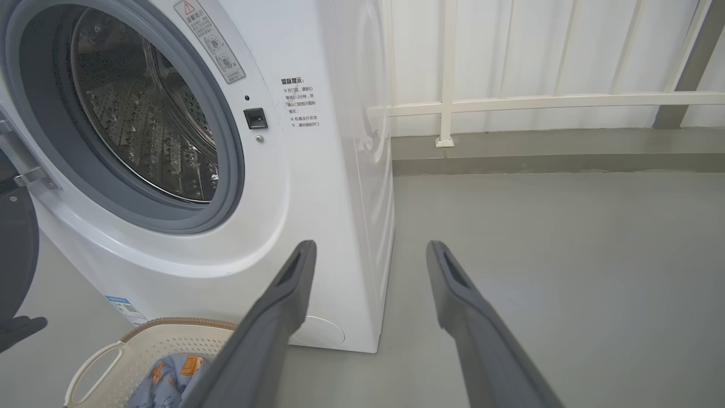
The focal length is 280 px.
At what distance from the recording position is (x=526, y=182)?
928 mm

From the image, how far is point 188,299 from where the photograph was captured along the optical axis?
19.12 inches

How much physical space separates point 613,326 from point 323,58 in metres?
0.653

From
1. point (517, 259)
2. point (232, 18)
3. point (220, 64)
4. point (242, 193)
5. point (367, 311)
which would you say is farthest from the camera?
point (517, 259)

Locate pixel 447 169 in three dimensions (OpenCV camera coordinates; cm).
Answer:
(31.3, -12.3, 100.9)

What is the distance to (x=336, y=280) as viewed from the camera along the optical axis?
15.17 inches

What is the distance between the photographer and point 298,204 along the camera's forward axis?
0.323 meters

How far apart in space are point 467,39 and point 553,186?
55.5 centimetres

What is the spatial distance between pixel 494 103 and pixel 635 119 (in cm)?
58.9

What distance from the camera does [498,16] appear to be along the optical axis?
851mm

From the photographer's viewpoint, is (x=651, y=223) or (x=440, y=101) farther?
(x=440, y=101)

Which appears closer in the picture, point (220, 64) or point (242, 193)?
point (220, 64)

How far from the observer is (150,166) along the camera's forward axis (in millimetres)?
548

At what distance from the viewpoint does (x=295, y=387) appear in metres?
0.477

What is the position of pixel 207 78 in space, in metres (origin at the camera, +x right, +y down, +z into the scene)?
(-0.153, -0.125, 0.275)

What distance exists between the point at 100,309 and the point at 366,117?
2.776 feet

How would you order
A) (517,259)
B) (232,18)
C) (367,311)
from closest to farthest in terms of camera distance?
1. (232,18)
2. (367,311)
3. (517,259)

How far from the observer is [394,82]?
978 mm

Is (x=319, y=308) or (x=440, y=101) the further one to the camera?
(x=440, y=101)

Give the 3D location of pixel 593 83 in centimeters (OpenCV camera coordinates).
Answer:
(77.8, -40.3, 90.3)

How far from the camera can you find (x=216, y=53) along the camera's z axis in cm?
25.9

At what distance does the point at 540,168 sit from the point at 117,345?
1205 mm

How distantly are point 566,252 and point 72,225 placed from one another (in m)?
0.979
